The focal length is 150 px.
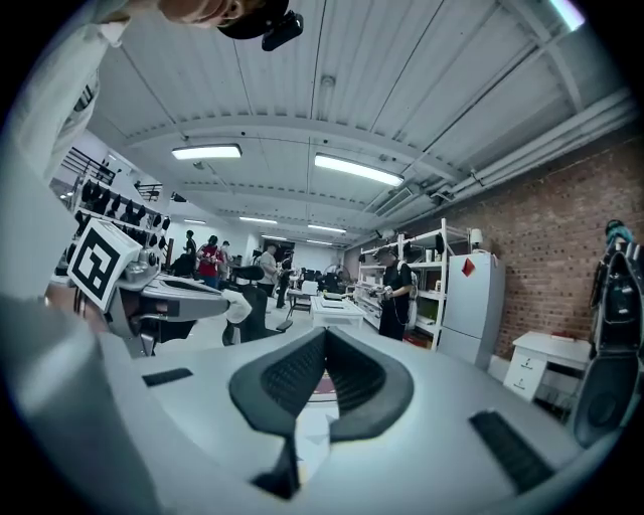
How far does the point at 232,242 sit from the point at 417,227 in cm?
517.2

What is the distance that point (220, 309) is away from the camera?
155 mm

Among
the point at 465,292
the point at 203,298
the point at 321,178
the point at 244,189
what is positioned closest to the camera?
the point at 203,298

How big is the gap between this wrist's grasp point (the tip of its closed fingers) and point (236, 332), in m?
1.336

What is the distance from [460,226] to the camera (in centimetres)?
191.8

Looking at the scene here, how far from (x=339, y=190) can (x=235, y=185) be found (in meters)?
2.441

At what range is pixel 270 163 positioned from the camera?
2.325 metres

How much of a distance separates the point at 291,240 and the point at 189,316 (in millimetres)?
4583

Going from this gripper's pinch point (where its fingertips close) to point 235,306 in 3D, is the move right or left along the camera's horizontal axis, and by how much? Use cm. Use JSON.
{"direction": "left", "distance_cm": 10.9}

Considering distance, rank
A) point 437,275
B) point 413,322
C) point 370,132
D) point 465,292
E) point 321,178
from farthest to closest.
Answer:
1. point 321,178
2. point 437,275
3. point 413,322
4. point 370,132
5. point 465,292

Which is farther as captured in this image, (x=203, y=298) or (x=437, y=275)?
(x=437, y=275)

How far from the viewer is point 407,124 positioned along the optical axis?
4.199 feet

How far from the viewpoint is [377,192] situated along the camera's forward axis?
9.589 feet

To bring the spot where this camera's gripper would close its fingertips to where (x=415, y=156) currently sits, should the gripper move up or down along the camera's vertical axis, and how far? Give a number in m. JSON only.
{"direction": "up", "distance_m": 1.297}

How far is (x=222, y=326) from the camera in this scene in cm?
222.4

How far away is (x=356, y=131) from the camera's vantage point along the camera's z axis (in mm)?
1475

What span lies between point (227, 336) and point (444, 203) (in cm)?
341.5

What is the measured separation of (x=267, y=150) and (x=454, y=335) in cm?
349.5

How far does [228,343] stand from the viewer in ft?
3.509

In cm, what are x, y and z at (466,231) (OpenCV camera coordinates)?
(197.3, -32.1, 168.6)

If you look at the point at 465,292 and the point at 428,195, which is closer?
the point at 465,292

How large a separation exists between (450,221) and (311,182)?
2.660 meters

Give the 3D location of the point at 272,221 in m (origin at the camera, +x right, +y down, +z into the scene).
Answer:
(-1.617, -0.977, 4.317)

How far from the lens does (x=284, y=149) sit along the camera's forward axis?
1.975 meters

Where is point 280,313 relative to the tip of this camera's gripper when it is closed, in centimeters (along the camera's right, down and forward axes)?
(-112.4, 138.3, 337.9)

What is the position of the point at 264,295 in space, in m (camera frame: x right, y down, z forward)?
(-0.468, 0.305, 1.070)
